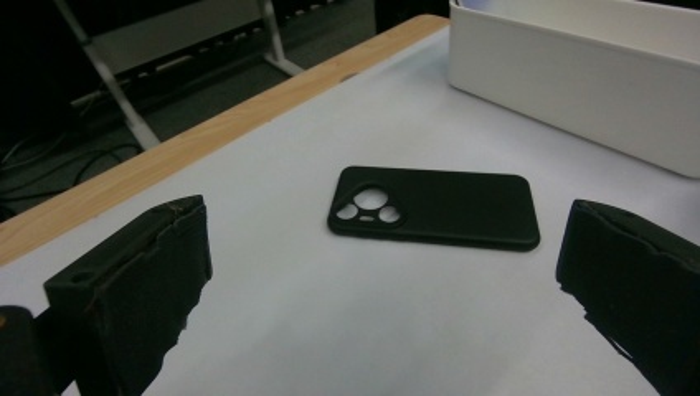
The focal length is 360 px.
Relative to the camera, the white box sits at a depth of 30.1 centimetres.
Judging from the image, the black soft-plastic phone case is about 16.0 centimetres long.
